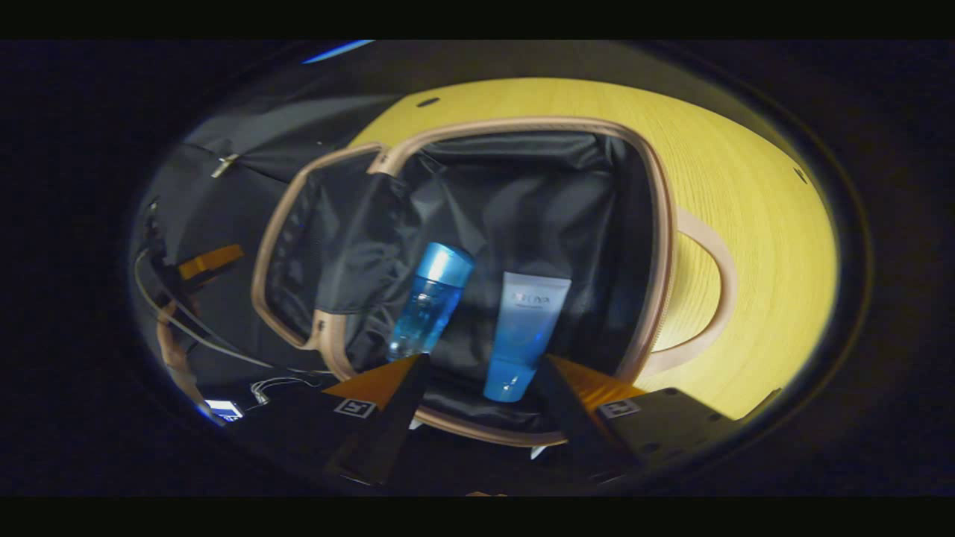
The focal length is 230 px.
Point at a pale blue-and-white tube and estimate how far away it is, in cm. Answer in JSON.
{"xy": [524, 332], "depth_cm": 16.8}
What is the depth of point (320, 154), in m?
0.376
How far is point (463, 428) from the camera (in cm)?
13.6
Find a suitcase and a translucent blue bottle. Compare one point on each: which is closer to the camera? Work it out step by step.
Suitcase: at (477, 142), depth ≈ 16.3 cm
Translucent blue bottle: at (430, 302), depth ≈ 18.5 cm
Compare the depths: 16.3 < 18.5
Answer: suitcase
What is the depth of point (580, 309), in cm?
17.1
